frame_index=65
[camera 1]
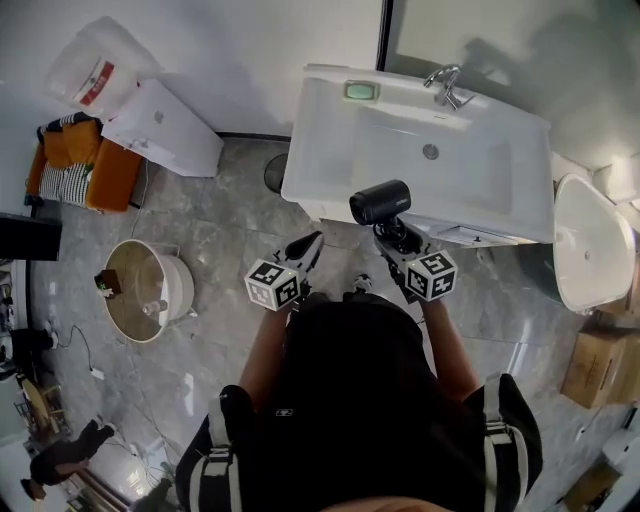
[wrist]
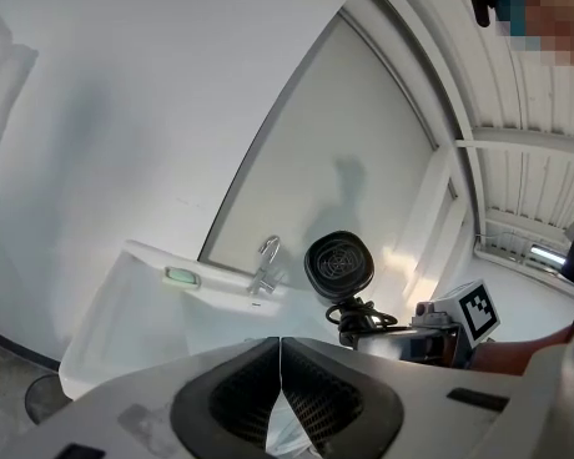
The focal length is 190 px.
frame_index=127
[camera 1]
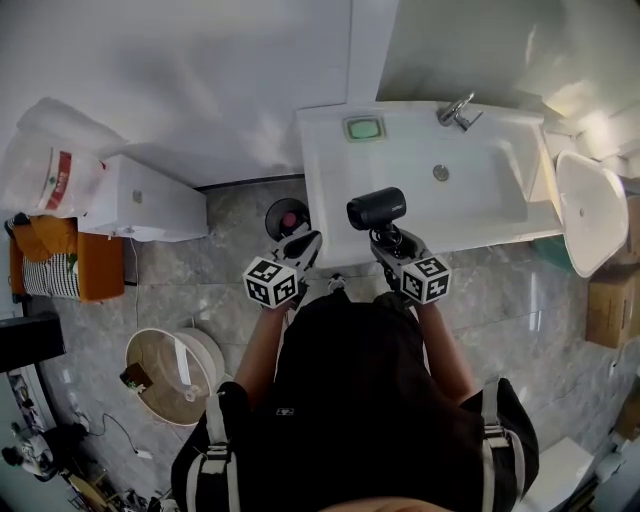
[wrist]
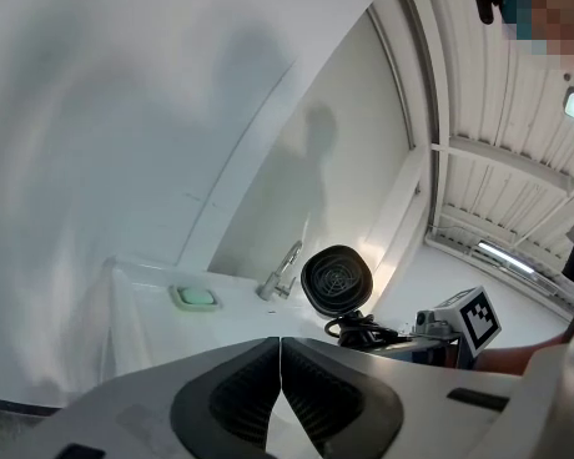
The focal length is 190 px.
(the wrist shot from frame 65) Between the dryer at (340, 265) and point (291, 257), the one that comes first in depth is the dryer at (340, 265).
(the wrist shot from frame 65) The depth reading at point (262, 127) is 788 millimetres.
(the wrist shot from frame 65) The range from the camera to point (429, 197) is 1601 millimetres.
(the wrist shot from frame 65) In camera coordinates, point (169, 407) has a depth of 36 millimetres.
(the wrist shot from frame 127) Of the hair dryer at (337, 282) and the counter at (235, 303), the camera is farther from the counter.
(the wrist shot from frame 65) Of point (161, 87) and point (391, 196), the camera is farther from point (391, 196).
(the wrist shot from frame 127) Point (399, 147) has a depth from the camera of 1642 millimetres.
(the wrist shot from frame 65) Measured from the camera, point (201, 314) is 476 millimetres away.
